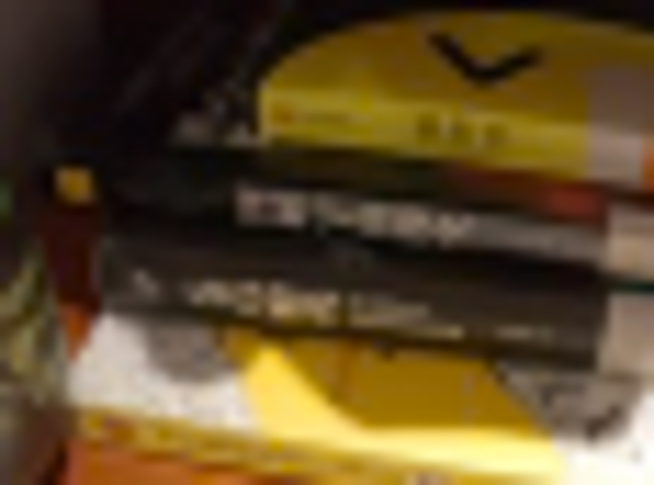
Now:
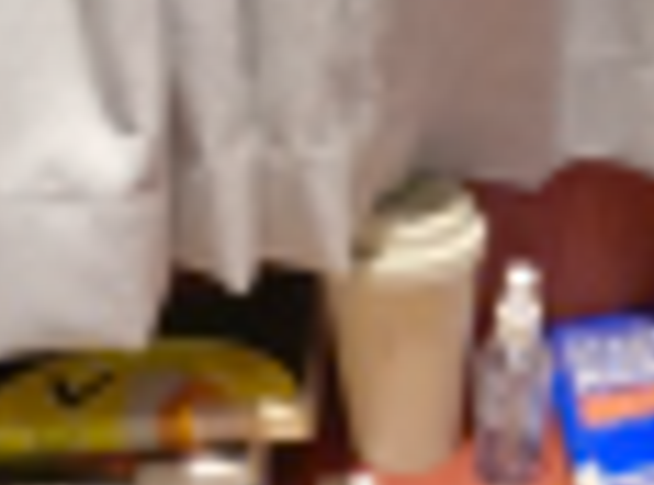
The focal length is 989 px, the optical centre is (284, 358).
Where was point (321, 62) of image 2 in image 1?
out of view
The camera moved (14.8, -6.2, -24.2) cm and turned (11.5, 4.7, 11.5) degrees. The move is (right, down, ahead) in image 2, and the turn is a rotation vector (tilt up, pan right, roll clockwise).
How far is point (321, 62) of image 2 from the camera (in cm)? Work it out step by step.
Same point in image 1: out of view, so can't triangulate
Depth by eye ≈ 40.8 cm
